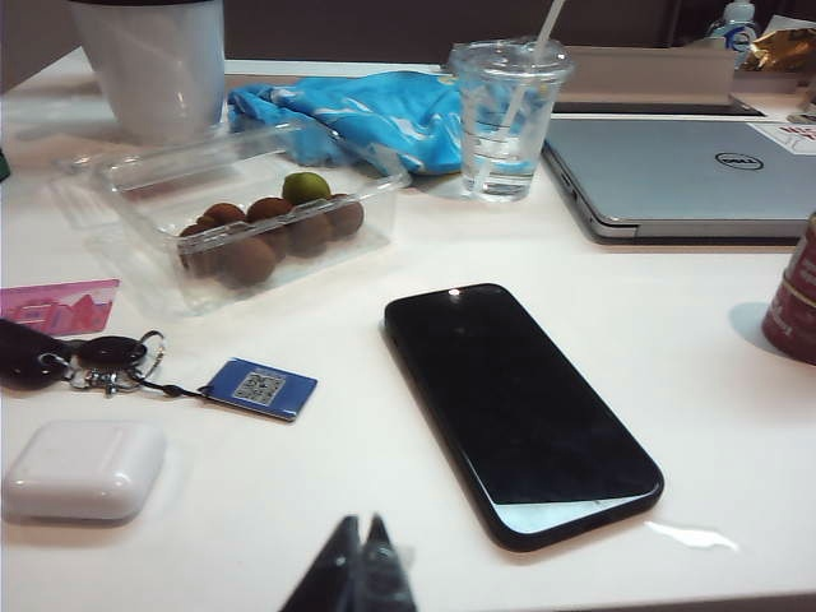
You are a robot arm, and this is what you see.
[request] Right or left: which way to slide the gripper toward the glossy black phone at 553,471?
[reply] Right.
[request] How far is it, along the gripper's heading, from the fingertips to the glossy black phone at 553,471, in inches? Round it.
[reply] Approximately 5 in.
